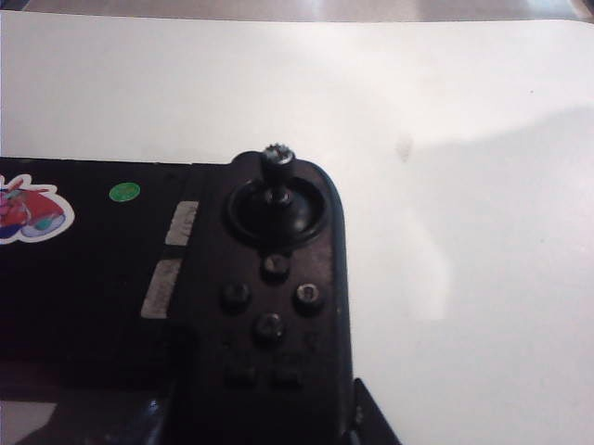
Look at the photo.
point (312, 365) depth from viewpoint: 3.8 inches
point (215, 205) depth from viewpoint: 5.2 inches
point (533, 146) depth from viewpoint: 8.2 inches
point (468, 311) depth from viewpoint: 6.1 inches
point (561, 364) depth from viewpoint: 5.6 inches
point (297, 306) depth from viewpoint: 4.2 inches
